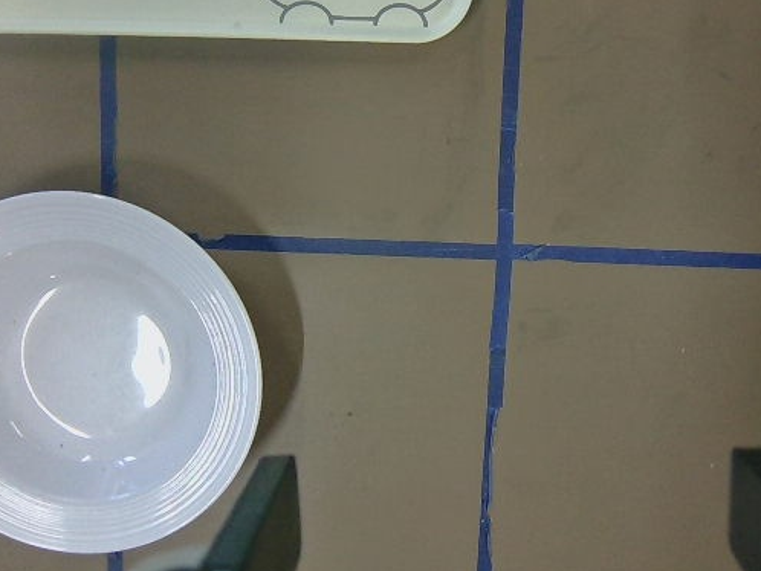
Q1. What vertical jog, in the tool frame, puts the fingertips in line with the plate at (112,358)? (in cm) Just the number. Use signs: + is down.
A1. 6.5

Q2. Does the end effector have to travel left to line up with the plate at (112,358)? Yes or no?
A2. Yes

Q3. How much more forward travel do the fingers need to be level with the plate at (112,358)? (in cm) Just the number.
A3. 27.9

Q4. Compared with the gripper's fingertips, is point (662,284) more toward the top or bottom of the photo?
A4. Top

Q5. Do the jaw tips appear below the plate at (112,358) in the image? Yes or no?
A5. Yes

